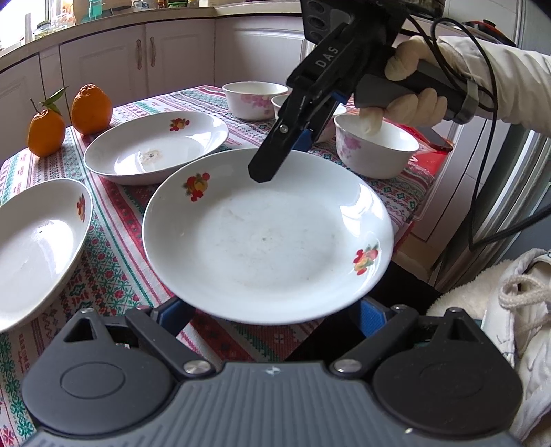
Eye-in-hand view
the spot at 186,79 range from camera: 105 cm
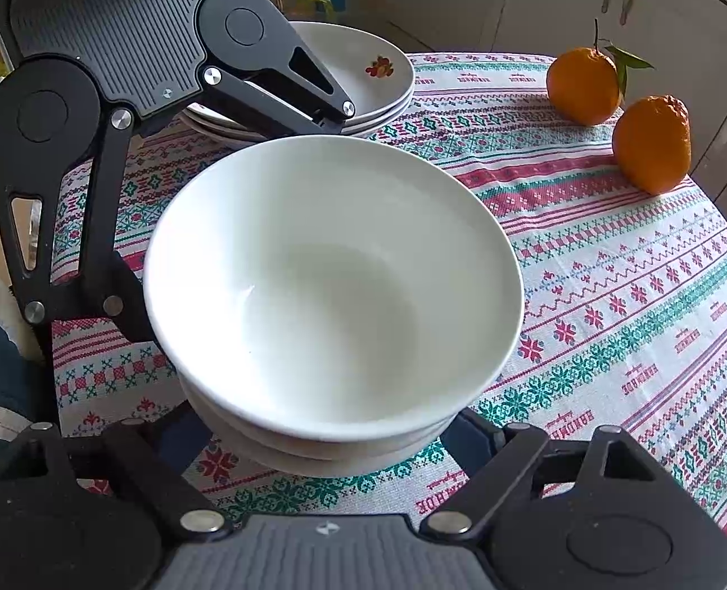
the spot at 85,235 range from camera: 11 cm
